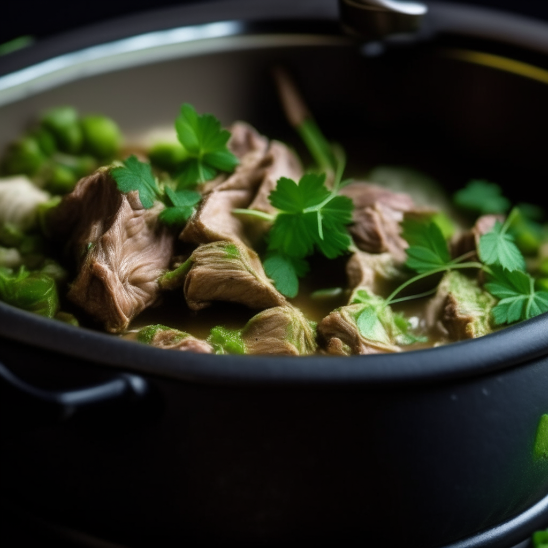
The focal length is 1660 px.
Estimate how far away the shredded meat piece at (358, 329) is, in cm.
53.7
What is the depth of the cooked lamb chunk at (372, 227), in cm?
58.7
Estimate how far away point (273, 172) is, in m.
0.601
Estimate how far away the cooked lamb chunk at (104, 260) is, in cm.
55.2
